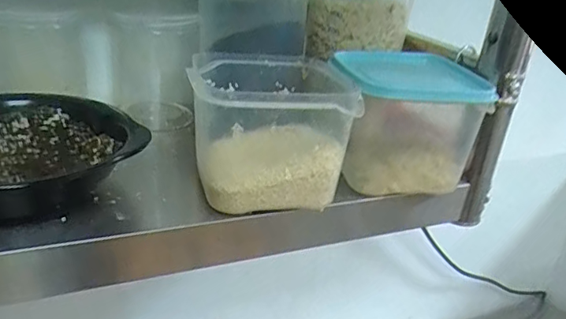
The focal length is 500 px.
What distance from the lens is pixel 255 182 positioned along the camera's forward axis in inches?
13.15

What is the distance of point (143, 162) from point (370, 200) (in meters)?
0.186

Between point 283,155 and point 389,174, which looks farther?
point 389,174

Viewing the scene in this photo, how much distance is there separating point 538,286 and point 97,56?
991 millimetres

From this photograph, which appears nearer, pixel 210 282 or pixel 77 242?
pixel 77 242

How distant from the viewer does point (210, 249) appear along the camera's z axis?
339 millimetres

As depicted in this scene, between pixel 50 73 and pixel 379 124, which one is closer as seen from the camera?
pixel 50 73

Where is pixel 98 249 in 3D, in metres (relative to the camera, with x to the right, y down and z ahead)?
(-0.112, 0.054, 0.304)

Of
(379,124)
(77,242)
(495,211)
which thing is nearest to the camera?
(77,242)

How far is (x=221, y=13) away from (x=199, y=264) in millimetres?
245

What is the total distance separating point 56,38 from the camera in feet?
1.339

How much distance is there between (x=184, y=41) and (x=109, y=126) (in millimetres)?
132

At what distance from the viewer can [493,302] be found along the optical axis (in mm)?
966

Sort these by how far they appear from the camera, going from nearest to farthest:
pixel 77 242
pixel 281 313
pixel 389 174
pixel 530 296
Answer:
pixel 77 242 → pixel 389 174 → pixel 281 313 → pixel 530 296

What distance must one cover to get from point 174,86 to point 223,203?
0.652 feet

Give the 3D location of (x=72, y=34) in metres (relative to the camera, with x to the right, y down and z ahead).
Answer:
(-0.175, -0.104, 0.417)

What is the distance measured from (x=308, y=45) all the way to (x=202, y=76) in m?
0.133

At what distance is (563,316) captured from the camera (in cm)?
105.1

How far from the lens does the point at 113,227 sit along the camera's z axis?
30.5 cm

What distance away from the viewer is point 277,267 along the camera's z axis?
0.701 m

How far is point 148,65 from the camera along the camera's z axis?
480 millimetres

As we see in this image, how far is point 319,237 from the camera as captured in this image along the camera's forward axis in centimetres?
37.2

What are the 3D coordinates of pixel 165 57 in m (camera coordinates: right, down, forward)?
(-0.110, -0.095, 0.467)
